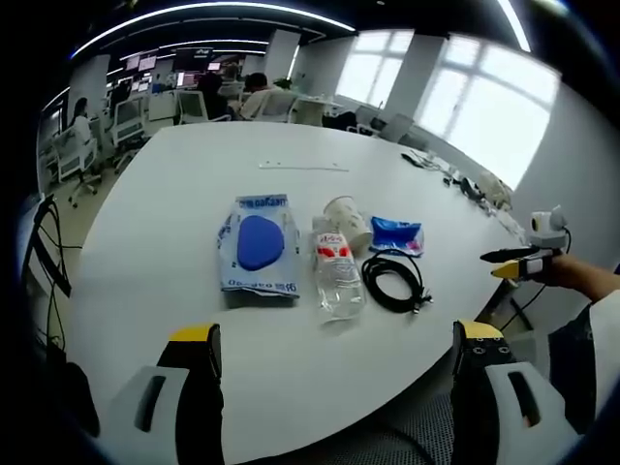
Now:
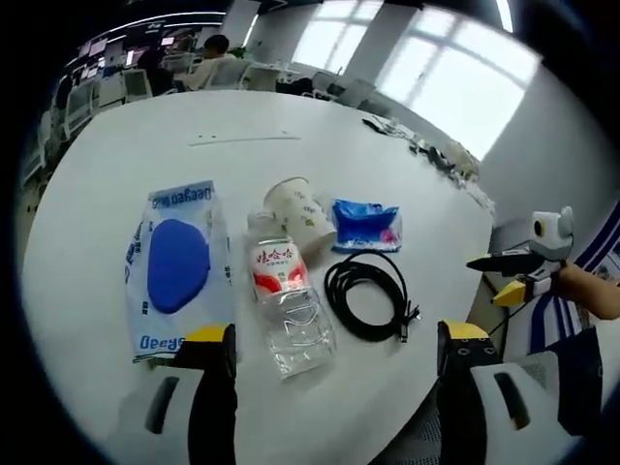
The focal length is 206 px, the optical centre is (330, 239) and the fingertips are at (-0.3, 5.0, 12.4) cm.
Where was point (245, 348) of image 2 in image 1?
[301, 299]
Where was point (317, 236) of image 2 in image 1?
[359, 234]
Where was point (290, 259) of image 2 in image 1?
[341, 243]
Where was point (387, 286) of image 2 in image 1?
[407, 277]
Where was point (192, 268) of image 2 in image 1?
[271, 246]
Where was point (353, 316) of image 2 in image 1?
[380, 291]
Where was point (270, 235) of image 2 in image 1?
[328, 231]
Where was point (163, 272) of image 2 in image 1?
[249, 246]
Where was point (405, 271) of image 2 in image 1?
[422, 269]
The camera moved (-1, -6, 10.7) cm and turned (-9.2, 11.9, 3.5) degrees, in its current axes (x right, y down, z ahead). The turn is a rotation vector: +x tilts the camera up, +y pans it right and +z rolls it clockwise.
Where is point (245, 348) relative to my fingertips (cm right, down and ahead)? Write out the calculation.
Same point in image 1: (301, 299)
Lens distortion: too large to triangulate
Estimated depth ≈ 16.0 cm
Right of the camera ≈ -7.9 cm
Down from the camera ≈ 10.2 cm
Offset = (right, down, depth) − fingertips = (-7.9, 10.2, 16.0) − (-0.3, 5.0, 12.4) = (-7.6, 5.2, 3.6) cm
Between the fingers? no
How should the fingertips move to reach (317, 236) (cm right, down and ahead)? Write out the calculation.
Same point in image 1: (359, 234)
Lens distortion: small
Without the rotation = (359, 234) rotated by (9.2, -11.9, -3.5) degrees = (315, 200)
Parallax in y = 200 − 236 = -36 px
Pixels from centre = 200 − 239 = -39 px
Depth = (focal length × move down − pixels from centre × move ahead) ÷ parallax = (206 × (-6) − (-39) × 10.7) ÷ (-36) = (-1236 − (-417.3)) ÷ (-36) = -818.7 ÷ (-36) = 22.7 cm
Right of the camera = (x − centre x) × depth ÷ focal length = (317 − 330) × 22.7 ÷ 206 = -1.4 cm
Down from the camera = (y − centre y) × depth ÷ focal length = (236 − 239) × 22.7 ÷ 206 = -0.3 cm
Offset = (right, down, depth) − fingertips = (-1.4, -0.3, 22.7) − (-0.3, 5.0, 12.4) = (-1.1, -5.3, 10.3) cm
Between the fingers? no
